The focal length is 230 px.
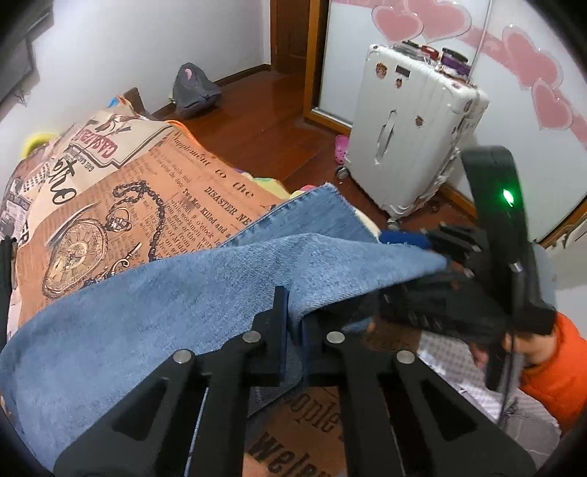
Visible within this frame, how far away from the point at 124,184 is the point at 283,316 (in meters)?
0.34

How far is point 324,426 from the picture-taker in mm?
109

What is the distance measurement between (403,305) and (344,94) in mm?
1174

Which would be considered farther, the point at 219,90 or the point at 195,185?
the point at 219,90

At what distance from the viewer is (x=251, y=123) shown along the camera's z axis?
1.23 meters

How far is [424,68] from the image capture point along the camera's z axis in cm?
38.7

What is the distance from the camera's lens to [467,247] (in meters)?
0.15

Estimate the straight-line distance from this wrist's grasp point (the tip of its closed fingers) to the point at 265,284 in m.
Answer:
0.02

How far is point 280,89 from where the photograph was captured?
4.968ft

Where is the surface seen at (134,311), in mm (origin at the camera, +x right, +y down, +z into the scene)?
(-117, 55, 128)

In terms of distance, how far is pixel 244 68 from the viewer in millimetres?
1646

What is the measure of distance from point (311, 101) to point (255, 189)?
3.612 ft

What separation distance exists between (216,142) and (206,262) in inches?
46.96

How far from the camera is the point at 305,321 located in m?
0.09

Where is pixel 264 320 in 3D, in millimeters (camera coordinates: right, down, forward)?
(-13, 36, 92)

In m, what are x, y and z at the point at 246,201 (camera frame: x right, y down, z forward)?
(-0.054, -0.040, 0.253)

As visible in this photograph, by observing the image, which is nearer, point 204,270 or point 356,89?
point 204,270

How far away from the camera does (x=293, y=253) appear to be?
0.454ft

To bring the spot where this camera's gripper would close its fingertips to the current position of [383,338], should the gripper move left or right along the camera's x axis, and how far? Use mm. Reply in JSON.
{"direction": "right", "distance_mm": 72}

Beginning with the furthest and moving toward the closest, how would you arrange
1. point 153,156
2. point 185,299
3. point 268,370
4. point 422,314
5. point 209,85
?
point 209,85 → point 153,156 → point 185,299 → point 422,314 → point 268,370

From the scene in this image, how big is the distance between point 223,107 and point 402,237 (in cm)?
158.5

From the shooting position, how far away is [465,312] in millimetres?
93

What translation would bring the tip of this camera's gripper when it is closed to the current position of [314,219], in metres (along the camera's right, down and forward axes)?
(0.022, -0.052, 0.101)

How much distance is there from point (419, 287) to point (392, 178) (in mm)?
691

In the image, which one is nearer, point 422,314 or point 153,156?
point 422,314

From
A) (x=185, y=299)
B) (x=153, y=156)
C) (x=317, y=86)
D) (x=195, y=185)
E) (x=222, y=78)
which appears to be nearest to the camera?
(x=185, y=299)

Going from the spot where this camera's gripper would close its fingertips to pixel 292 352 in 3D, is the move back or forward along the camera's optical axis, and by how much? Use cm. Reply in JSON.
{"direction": "back", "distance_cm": 2.2}
